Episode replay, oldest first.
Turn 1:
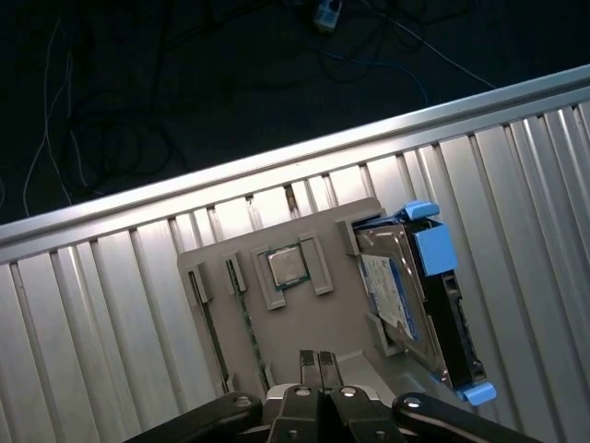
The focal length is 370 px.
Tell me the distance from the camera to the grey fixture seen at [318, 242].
Roughly 34.8 centimetres
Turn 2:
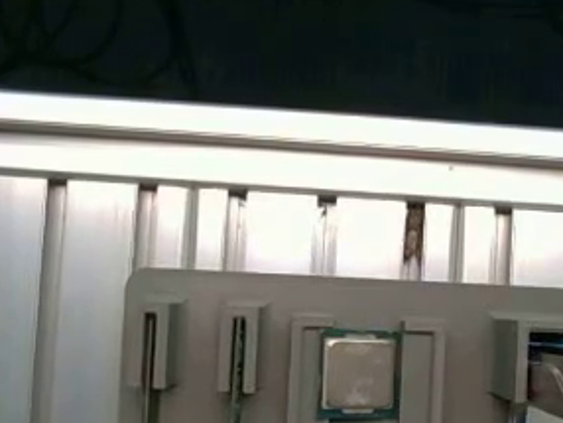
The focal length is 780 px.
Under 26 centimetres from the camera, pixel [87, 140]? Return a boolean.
False
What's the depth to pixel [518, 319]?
Roughly 29.8 centimetres
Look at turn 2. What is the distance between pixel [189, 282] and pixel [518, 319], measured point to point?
Roughly 13.9 centimetres
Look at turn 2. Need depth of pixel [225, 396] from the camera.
Roughly 33.1 centimetres
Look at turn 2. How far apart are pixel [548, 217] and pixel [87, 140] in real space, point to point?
Roughly 20.8 centimetres
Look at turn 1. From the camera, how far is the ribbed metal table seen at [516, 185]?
Roughly 37.6 centimetres
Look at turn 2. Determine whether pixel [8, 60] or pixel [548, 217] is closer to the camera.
Pixel [548, 217]
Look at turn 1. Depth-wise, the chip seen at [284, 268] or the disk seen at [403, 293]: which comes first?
The disk
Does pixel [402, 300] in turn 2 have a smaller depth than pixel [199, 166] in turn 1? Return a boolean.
True
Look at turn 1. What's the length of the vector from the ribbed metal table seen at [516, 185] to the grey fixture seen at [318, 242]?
Roughly 21.8 centimetres
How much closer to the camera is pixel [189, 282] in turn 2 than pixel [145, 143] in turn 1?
81.7 centimetres
